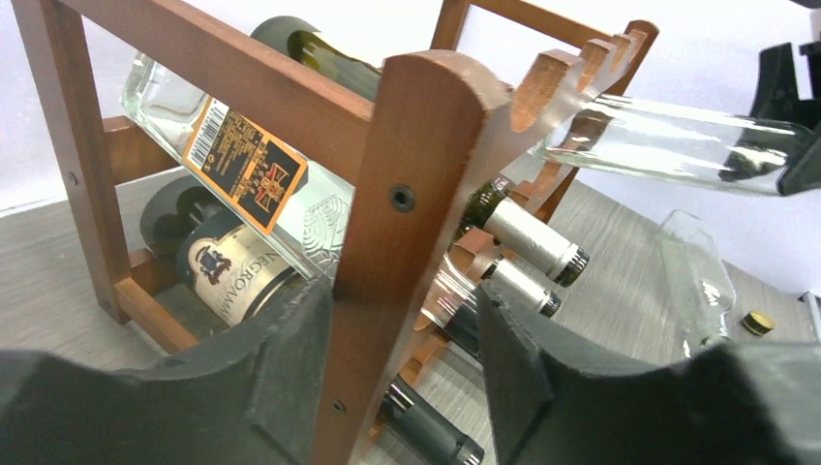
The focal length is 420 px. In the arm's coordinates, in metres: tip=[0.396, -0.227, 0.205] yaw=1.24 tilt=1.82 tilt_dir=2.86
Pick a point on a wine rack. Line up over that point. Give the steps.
Wine rack: pixel (457, 125)
Spot straight below the gripper: (362, 429)
Error right in the picture ~ -0.002 m
Error up in the picture ~ -0.020 m, ignoring height (the point only appears above the landing spot because of the viewpoint)
Picture right, in the arm's axes = (cos(yaw), sin(yaw)) = (cos(1.24), sin(1.24)) = (0.325, 0.946)
Picture up, in the arm's axes = (-sin(yaw), cos(yaw)) = (-0.946, 0.325)
Move = error right * picture right + error up * picture up = -0.002 * (0.325, 0.946) + (-0.020) * (-0.946, 0.325) = (0.018, -0.008) m
New position = tip + move = (0.396, -0.227) + (0.018, -0.008) = (0.414, -0.235) m
Distance to move = sqrt(0.018**2 + (-0.008)**2) = 0.01970 m
Lined up before the move (within 0.02 m)? 0.01970 < 0.02, so yes
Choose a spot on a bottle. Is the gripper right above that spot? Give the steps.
Bottle: pixel (286, 194)
Spot straight below the gripper: (362, 429)
Error right in the picture ~ -0.057 m
Error up in the picture ~ 0.071 m
Picture right, in the arm's axes = (cos(yaw), sin(yaw)) = (cos(1.24), sin(1.24)) = (0.325, 0.946)
Picture up, in the arm's axes = (-sin(yaw), cos(yaw)) = (-0.946, 0.325)
Move = error right * picture right + error up * picture up = -0.057 * (0.325, 0.946) + 0.071 * (-0.946, 0.325) = (-0.086, -0.031) m
New position = tip + move = (0.396, -0.227) + (-0.086, -0.031) = (0.310, -0.258) m
Distance to move = sqrt((-0.086)**2 + (-0.031)**2) = 0.091 m
Lined up (within 0.02 m)? 0.091 >= 0.02, so no
